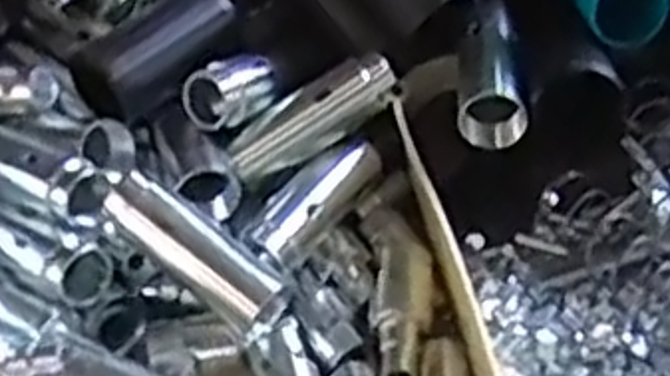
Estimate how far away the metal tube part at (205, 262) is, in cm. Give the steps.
Edges: (104, 174), (275, 314)
Actual span ≈ 7.7 cm
Apparent span = √((275 − 104)² + (314 − 174)²) = 221 px
Focal length ≈ 1220 px
Distance = focal length × actual span / apparent span = 1220 × 7.7 / 221 = 42.5 cm
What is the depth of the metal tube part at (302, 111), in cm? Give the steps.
Edges: (233, 169), (392, 69)
Actual span ≈ 7.3 cm
Apparent span = √((392 − 233)² + (169 − 69)²) = 188 px
Distance = focal length × actual span / apparent span = 1220 × 7.3 / 188 = 47.4 cm
